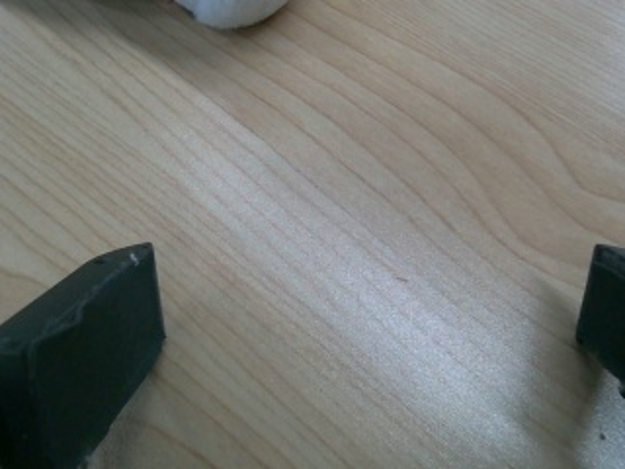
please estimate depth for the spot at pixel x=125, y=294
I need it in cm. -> The spot at pixel x=125, y=294 sits about 7.4 cm away.
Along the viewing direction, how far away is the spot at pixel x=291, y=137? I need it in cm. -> That's 12.3 cm.
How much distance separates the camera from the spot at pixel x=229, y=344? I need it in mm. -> The camera is 99 mm from the spot at pixel x=229, y=344.
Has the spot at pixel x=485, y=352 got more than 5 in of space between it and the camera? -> nope
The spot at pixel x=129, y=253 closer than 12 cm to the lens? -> yep
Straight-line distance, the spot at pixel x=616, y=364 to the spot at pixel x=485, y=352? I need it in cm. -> Straight line: 2.6 cm.
